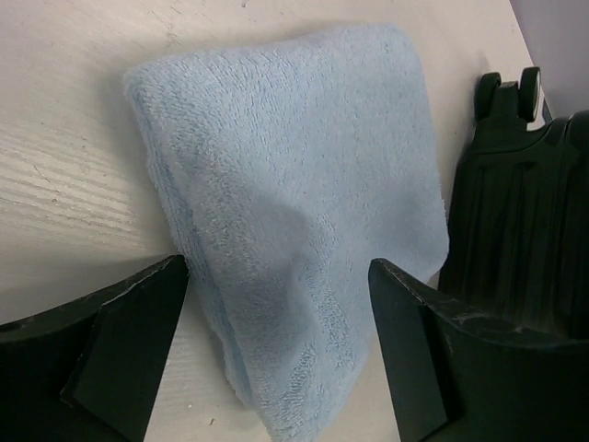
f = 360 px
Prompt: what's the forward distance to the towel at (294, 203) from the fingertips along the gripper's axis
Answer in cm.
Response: 2.6 cm.

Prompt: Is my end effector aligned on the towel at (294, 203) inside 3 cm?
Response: Yes.

